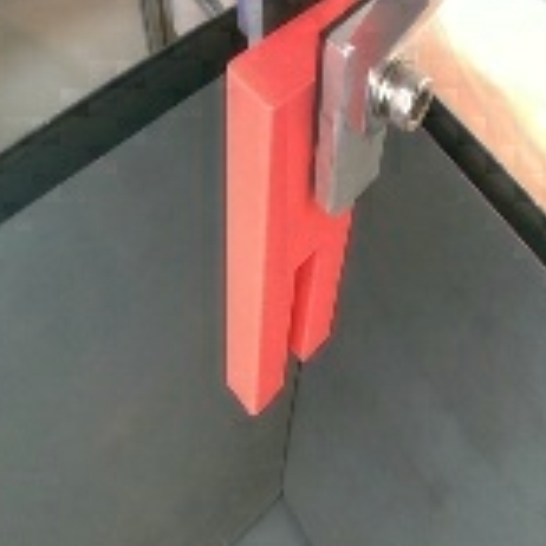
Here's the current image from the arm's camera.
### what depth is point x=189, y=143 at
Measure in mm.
320 millimetres

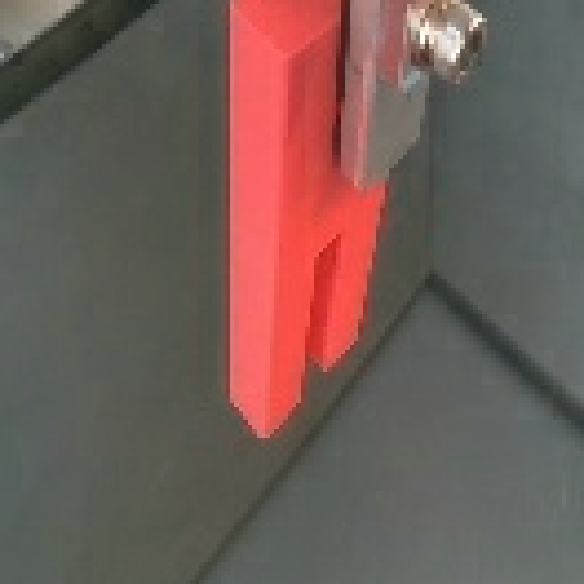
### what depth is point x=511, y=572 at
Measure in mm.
398 millimetres

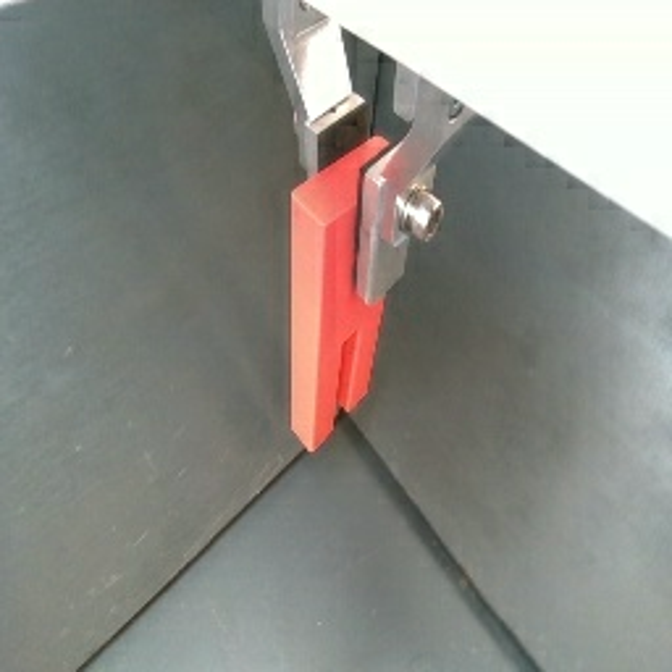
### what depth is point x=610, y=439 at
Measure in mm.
181 millimetres

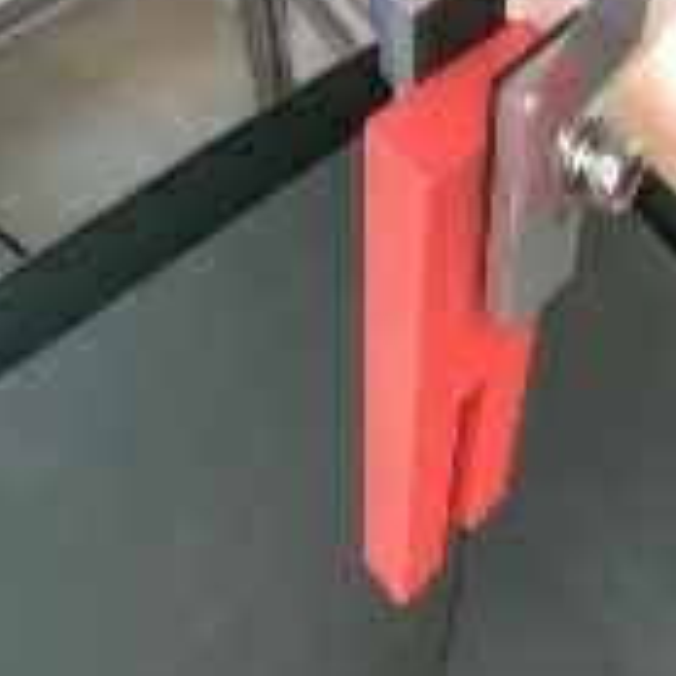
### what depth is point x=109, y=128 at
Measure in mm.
901 millimetres

